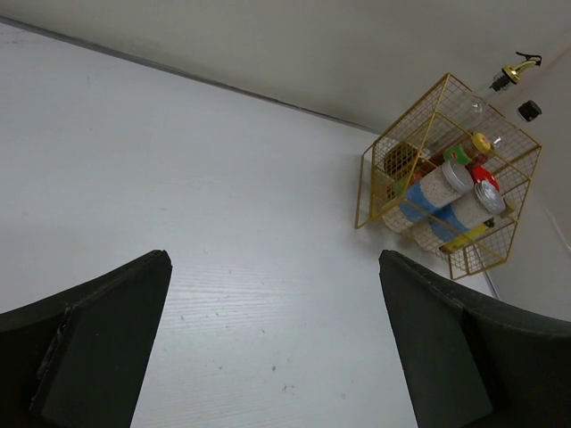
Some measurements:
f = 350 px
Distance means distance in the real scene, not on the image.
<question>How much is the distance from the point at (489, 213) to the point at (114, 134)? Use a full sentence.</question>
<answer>The distance separating the point at (489, 213) and the point at (114, 134) is roughly 58.2 cm.</answer>
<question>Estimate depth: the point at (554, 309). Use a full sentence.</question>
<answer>The point at (554, 309) lies at roughly 73.5 cm from the camera.</answer>
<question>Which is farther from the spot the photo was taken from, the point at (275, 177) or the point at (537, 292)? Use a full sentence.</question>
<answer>Ranking the point at (275, 177) and the point at (537, 292) by depth, the farther comes out as the point at (537, 292).</answer>
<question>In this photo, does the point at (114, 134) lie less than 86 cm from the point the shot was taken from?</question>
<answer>Yes.</answer>
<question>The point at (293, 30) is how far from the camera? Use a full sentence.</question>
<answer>The point at (293, 30) lies at roughly 59.8 cm from the camera.</answer>
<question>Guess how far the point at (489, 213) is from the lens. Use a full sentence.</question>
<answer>The distance between the lens and the point at (489, 213) is 56.0 cm.</answer>
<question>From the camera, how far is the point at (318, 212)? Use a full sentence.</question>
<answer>From where the picture was taken, the point at (318, 212) is about 61.5 cm away.</answer>
